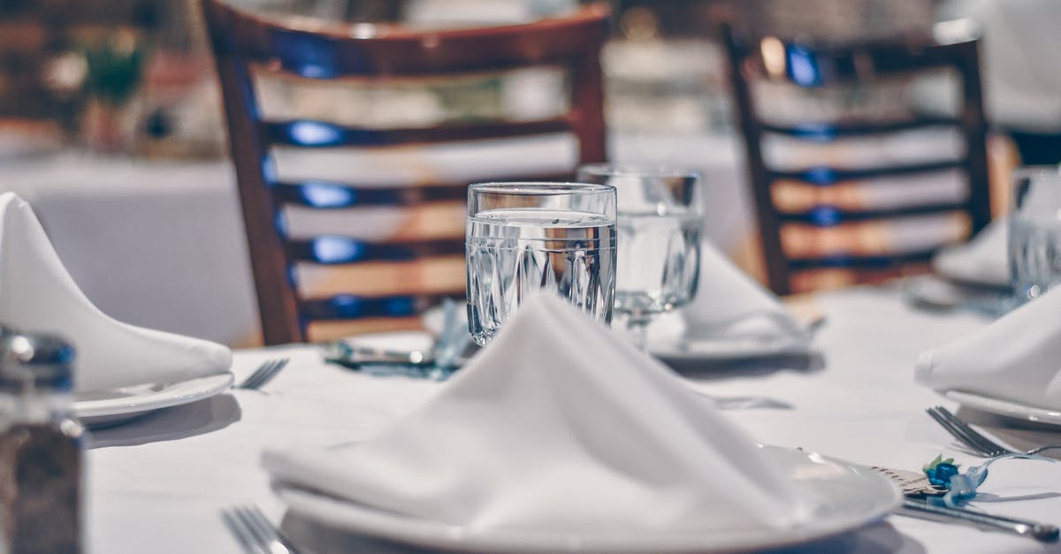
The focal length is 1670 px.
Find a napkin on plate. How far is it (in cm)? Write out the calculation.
Pixel: (556, 443)
Opposite edges: (267, 451), (781, 473)
Span in the image = sqrt((781 - 267)^2 + (473 - 451)^2) = 514 px
Real span ≈ 24.1 cm
Distance from the camera = focal length * real span / span in the image = 1670 * 24.1 / 514 = 78.3 cm
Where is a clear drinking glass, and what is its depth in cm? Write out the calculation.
Pixel: (652, 239)
Opposite edges: (646, 345), (651, 169)
Span in the image = sqrt((651 - 646)^2 + (345 - 169)^2) = 176 px
Real span ≈ 12.3 cm
Distance from the camera = focal length * real span / span in the image = 1670 * 12.3 / 176 = 116.7 cm
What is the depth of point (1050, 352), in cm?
103.5
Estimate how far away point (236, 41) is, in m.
1.57
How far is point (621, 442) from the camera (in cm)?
78.2
